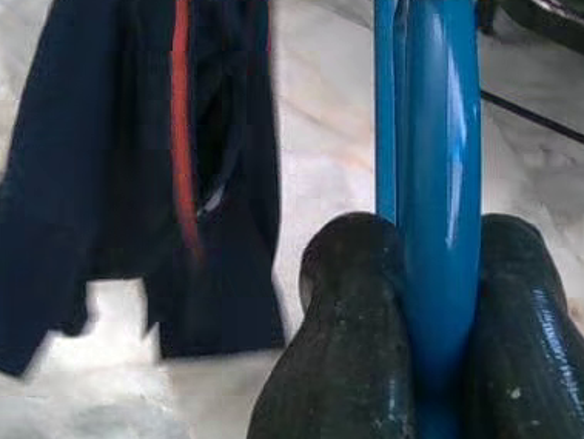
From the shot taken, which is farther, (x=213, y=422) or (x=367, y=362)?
(x=213, y=422)

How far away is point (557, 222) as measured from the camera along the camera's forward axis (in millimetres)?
962

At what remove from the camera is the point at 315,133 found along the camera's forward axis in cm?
102.1

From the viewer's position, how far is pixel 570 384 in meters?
0.058

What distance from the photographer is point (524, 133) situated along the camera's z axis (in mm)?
1049

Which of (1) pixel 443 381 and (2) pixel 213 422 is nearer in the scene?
(1) pixel 443 381

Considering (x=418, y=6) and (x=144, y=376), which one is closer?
(x=418, y=6)

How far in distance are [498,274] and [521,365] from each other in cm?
1.6

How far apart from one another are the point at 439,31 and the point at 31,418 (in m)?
0.821

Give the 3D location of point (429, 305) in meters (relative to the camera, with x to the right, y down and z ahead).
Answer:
(0.015, 0.010, 0.069)

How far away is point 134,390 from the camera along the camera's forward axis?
80.4 centimetres

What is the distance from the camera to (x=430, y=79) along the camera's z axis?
0.071 m

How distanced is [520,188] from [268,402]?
3.289 feet

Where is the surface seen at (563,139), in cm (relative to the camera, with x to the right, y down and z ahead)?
(47.6, -14.2, 104.7)

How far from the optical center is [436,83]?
71 millimetres

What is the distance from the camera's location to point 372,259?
7.8 centimetres
